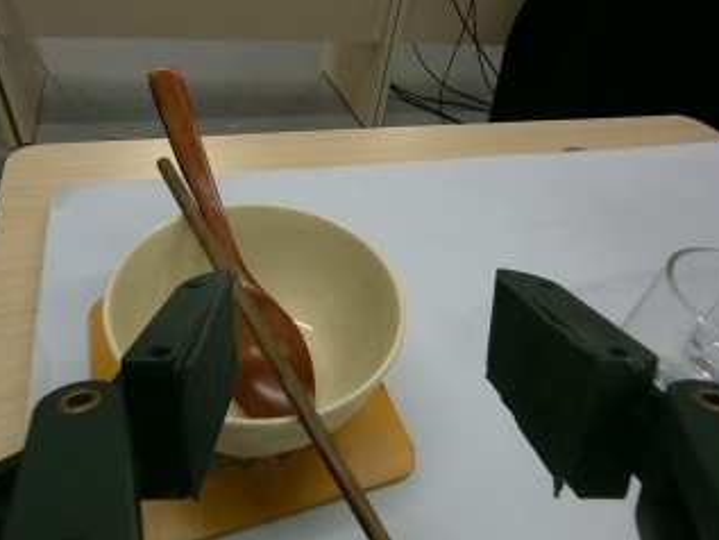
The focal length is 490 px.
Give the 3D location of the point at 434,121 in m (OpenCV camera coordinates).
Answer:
(0.303, -0.610, 2.047)

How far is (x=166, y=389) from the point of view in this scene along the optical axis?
6.7 centimetres

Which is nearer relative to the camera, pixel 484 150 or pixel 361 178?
pixel 361 178

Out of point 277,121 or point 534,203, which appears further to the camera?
point 277,121

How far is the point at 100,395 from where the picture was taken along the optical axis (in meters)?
0.064

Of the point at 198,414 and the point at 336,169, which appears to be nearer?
the point at 198,414

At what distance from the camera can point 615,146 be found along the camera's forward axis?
57.6cm

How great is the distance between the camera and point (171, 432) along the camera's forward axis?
0.069m

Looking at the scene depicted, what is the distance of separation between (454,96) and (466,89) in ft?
0.262

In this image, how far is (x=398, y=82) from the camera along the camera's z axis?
7.359 feet

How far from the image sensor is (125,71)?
6.389 feet

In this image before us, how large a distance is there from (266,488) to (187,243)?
0.116 meters

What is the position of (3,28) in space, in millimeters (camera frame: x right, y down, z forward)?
(-957, -651, 1244)

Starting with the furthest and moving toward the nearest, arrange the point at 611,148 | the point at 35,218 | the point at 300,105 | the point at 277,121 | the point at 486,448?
1. the point at 300,105
2. the point at 277,121
3. the point at 611,148
4. the point at 35,218
5. the point at 486,448

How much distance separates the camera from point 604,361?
0.233 ft

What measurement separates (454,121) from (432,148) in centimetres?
166.9

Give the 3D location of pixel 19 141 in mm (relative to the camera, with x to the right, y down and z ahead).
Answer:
(-1063, -402, 1453)

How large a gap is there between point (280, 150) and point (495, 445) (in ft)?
1.038

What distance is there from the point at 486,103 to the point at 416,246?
210.9 centimetres

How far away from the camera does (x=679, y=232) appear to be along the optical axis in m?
0.423

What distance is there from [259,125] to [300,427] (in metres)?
1.777

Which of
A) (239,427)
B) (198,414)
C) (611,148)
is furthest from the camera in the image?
(611,148)

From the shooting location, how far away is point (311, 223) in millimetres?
244
